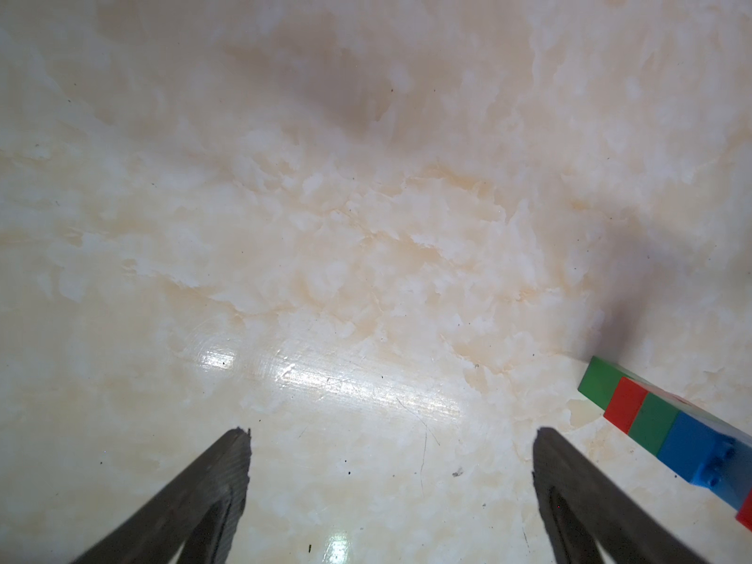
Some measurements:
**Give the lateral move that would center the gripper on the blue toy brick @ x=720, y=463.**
Right: 18.5 cm

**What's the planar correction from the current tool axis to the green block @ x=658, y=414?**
Right: 17.2 cm; down: 7.6 cm

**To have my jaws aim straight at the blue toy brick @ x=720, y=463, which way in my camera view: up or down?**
Down

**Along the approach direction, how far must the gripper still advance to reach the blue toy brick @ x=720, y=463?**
Roughly 4.8 cm

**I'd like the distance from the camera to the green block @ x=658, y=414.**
Roughly 19.9 cm

